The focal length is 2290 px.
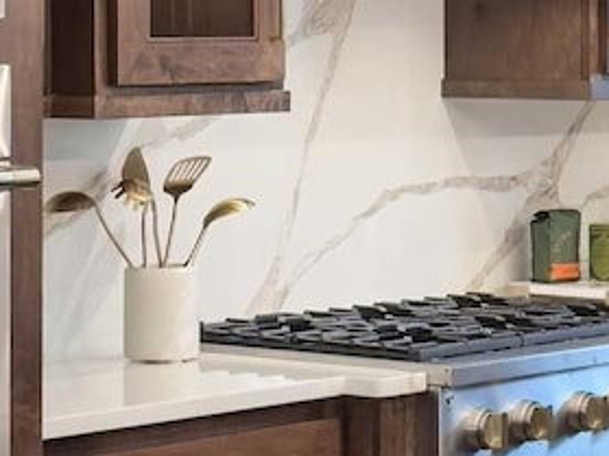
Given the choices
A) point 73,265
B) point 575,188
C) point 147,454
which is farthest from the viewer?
point 575,188

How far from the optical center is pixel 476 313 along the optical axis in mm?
4275

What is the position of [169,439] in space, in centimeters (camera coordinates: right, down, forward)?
(-20, 32, 345)

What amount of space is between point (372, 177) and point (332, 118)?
16 centimetres

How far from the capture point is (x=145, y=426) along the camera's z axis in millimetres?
3421

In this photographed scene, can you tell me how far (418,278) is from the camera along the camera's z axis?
15.1 feet

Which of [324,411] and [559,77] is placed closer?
[324,411]

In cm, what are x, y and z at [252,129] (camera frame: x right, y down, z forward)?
(-10, -18, 427)

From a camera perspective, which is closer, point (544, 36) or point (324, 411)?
point (324, 411)

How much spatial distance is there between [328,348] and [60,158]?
58 cm

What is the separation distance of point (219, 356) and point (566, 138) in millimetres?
1265

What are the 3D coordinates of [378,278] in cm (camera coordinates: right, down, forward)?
(15, 10, 452)

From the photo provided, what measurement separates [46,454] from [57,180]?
0.81m

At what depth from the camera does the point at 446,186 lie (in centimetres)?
464

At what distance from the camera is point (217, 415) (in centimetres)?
351

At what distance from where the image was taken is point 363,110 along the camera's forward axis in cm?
446

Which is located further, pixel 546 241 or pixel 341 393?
pixel 546 241

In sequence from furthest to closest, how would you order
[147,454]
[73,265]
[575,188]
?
[575,188]
[73,265]
[147,454]

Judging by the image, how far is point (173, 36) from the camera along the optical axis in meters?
3.75

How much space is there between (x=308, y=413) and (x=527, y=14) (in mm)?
1199

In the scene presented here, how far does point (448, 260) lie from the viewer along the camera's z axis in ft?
15.2

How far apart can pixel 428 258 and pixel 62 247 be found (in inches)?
35.6

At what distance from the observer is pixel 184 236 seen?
4.18 m
